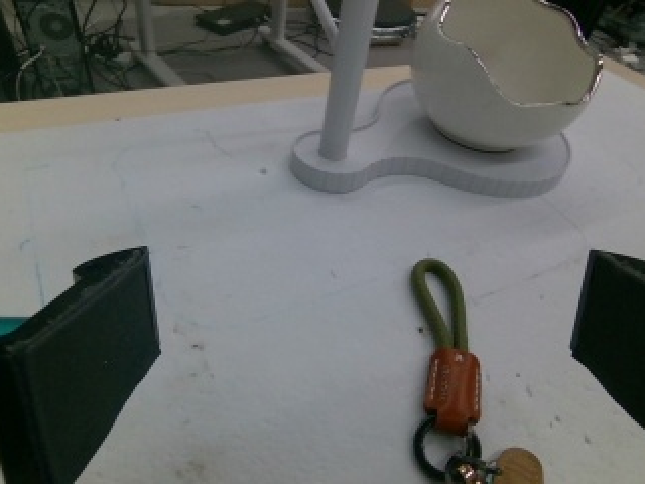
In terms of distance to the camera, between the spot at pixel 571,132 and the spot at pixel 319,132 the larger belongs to the spot at pixel 571,132.
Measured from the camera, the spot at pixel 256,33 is 210.4 cm away.
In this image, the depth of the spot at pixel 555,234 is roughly 30.7 cm.
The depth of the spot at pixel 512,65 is 36.7 cm.
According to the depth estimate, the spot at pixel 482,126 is 31.1 cm from the camera.
